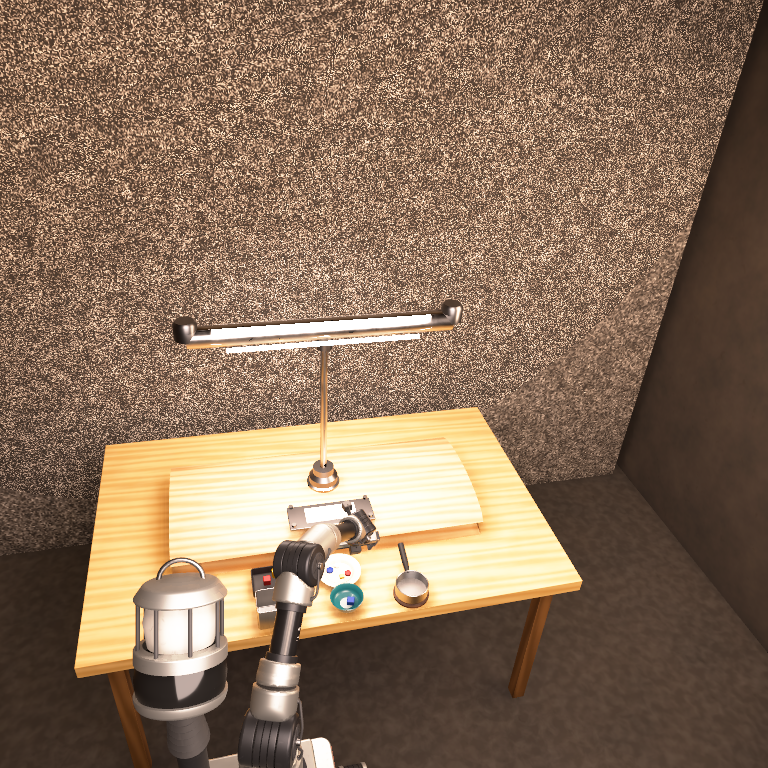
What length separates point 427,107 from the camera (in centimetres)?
256.0

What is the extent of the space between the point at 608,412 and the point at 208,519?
230.3cm

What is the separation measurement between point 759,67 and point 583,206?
2.852 ft

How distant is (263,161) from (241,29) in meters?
0.44

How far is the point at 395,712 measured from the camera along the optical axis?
2.70 metres

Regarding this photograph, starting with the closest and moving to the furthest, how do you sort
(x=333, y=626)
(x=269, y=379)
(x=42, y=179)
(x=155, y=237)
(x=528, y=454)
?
1. (x=333, y=626)
2. (x=42, y=179)
3. (x=155, y=237)
4. (x=269, y=379)
5. (x=528, y=454)

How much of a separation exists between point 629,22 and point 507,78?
50.6 centimetres

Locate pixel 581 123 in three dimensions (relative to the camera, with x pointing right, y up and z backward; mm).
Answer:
(799, 1054, -2743)

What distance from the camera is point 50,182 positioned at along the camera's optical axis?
2.39 metres

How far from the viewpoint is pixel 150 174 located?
2.45m

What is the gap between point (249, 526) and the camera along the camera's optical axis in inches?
92.02

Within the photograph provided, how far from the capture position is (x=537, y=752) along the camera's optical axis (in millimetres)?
2599

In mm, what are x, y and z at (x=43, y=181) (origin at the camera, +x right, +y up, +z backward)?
(-1195, 711, -2381)

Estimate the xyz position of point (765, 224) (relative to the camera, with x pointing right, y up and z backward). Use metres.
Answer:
(1.589, 0.664, -2.825)

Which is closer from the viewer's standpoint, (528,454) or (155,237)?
(155,237)

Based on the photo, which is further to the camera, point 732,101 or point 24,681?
point 732,101

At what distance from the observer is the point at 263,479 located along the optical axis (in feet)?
8.25

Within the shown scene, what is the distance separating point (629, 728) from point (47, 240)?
2924 millimetres

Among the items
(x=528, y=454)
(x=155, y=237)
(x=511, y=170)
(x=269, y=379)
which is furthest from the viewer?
(x=528, y=454)

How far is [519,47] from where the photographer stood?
8.266ft

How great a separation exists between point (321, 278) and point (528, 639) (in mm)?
1648

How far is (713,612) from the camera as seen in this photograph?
10.489 feet
